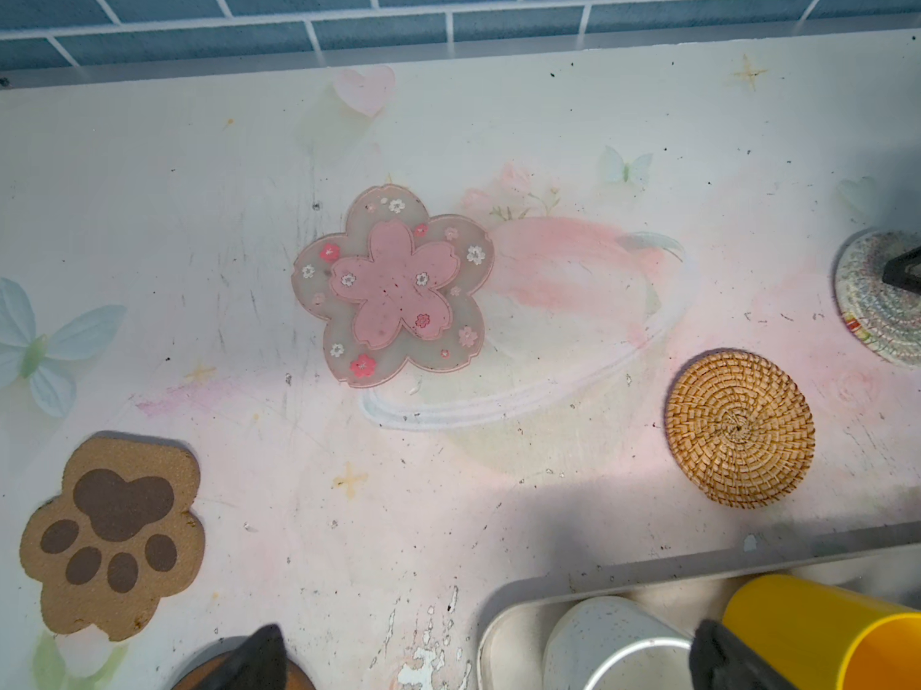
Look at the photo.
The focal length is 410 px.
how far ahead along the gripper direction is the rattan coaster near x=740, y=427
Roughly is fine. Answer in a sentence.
The forward distance from the fingertips along the gripper's axis to the rattan coaster near x=740, y=427 is 20 cm.
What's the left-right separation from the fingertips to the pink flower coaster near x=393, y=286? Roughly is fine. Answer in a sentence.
The off-center distance of the pink flower coaster near x=393, y=286 from the gripper centerline is 7 cm left.
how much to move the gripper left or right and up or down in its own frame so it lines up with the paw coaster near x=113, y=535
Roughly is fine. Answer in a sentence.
Aligning the claw with the paw coaster near x=113, y=535 in the tool frame takes 25 cm left and 12 cm down.
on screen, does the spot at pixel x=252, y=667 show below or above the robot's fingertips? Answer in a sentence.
In the photo, the spot at pixel x=252, y=667 is below the robot's fingertips.
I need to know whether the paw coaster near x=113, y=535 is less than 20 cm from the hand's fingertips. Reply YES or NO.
NO
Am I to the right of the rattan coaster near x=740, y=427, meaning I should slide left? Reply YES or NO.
NO
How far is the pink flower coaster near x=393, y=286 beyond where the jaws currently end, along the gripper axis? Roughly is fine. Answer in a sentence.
In the gripper's forward direction, the gap from the tips to the pink flower coaster near x=393, y=286 measures 25 cm.
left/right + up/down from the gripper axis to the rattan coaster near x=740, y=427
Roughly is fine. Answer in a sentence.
To center the rattan coaster near x=740, y=427 on the tool axis, the gripper moves 18 cm right and 7 cm down.
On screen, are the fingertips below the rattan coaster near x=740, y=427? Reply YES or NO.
YES.
